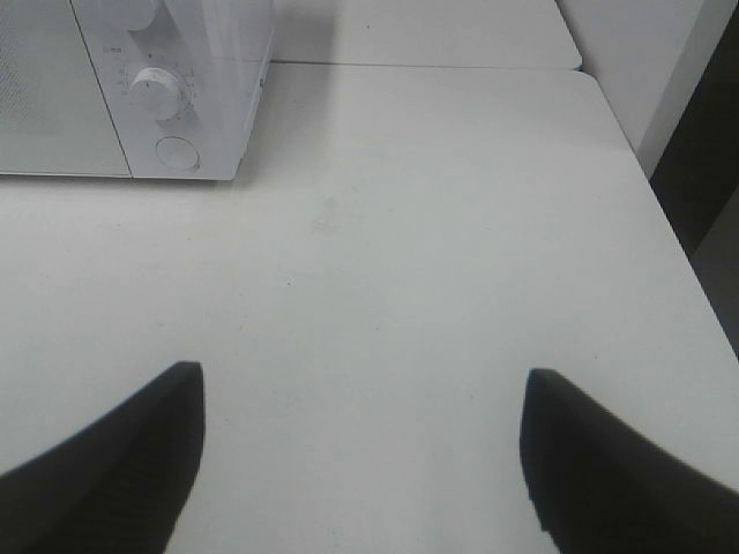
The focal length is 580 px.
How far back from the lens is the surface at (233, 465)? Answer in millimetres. About 358 millimeters.
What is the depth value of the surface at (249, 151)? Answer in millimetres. About 578 millimeters.
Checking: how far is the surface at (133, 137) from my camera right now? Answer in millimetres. About 495 millimeters.
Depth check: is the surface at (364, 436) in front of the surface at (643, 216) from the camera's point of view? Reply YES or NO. YES.
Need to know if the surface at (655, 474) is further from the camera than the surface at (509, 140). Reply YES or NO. NO.
